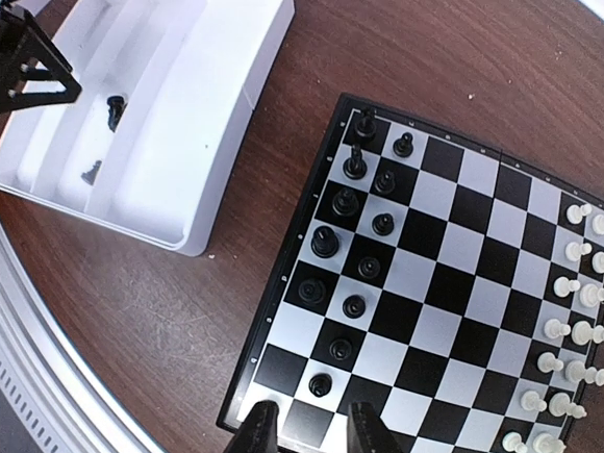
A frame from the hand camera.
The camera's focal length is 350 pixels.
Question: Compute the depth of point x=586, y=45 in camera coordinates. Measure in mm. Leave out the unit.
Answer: 290

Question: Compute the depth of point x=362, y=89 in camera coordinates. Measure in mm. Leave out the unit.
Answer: 293

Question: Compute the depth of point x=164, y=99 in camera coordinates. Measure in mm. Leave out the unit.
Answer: 304

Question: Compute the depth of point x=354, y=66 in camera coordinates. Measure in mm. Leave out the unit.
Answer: 299

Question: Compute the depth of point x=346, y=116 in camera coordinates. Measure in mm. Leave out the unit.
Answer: 272

